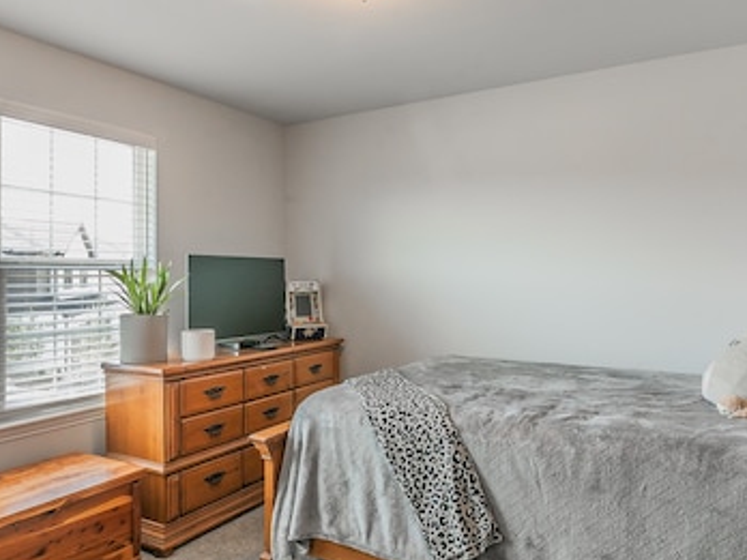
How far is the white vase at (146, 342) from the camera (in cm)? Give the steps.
Opposite edges: (143, 314), (143, 364)
Physical size ≈ 26.8 cm
Size in the image = 364 - 314 = 50 px
Focal length ≈ 620 px
Distance = focal length × physical size / size in the image = 620 × 26.8 / 50 = 332.3 cm
